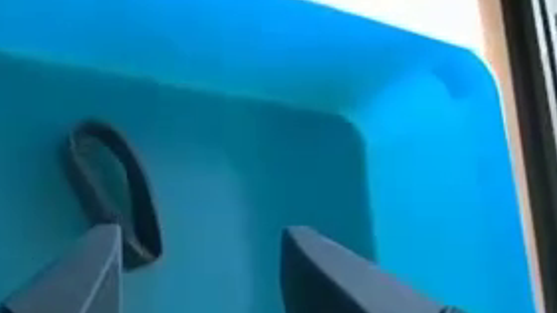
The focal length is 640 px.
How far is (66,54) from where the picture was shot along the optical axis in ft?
0.770

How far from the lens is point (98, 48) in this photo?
0.774 feet

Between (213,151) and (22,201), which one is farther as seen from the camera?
(213,151)

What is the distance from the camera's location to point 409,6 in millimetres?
377

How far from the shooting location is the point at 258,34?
24.3cm

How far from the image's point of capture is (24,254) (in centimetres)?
21.1

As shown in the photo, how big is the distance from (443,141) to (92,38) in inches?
6.14

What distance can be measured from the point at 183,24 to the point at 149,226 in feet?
0.240

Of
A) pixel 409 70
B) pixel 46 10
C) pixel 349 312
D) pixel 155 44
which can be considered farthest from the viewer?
pixel 409 70

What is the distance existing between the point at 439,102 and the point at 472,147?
25 mm

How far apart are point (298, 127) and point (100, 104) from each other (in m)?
0.096

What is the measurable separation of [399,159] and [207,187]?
95 millimetres

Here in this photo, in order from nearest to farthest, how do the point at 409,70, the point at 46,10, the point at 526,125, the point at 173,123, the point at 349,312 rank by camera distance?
the point at 349,312
the point at 46,10
the point at 173,123
the point at 409,70
the point at 526,125

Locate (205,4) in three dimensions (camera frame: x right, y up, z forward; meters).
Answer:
(-0.026, 0.052, 0.221)

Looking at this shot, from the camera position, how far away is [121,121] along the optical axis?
24.7 centimetres

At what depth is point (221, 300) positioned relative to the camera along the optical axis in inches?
9.95

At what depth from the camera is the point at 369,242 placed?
0.308m

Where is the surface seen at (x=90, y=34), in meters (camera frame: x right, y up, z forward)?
(-0.069, 0.045, 0.227)

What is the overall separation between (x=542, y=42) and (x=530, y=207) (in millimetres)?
99

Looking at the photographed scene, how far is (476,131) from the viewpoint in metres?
0.284

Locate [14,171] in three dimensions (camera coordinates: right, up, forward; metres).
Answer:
(-0.093, -0.005, 0.216)

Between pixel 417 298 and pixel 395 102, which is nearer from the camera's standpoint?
pixel 417 298

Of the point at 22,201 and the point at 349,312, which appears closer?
the point at 349,312
